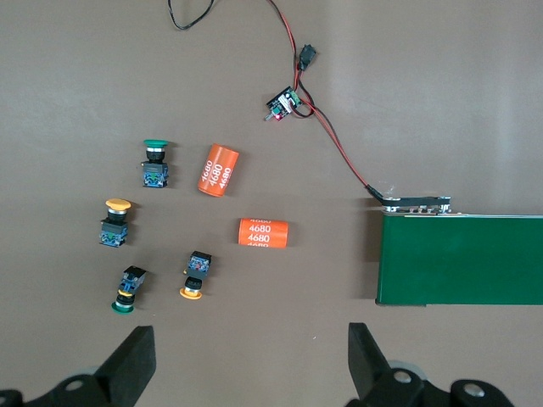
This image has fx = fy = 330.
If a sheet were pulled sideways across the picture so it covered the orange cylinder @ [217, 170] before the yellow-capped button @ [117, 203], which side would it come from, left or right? right
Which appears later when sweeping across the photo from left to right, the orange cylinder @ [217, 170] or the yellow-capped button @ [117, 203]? the orange cylinder
